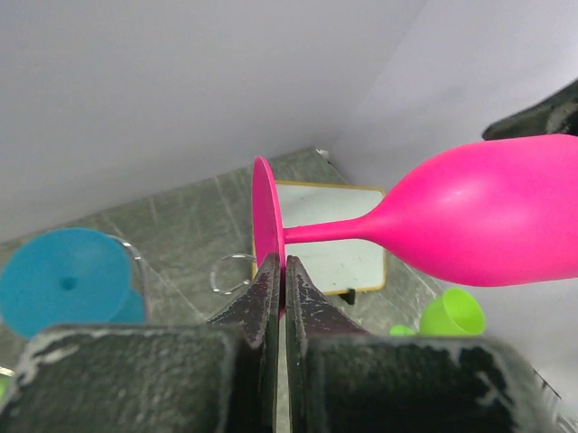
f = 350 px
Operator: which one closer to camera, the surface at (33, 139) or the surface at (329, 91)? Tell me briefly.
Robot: Closer: the surface at (33, 139)
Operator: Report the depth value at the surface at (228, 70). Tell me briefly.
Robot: Close to 54.6cm.
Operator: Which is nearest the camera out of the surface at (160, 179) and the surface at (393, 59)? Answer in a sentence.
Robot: The surface at (160, 179) is closer to the camera.
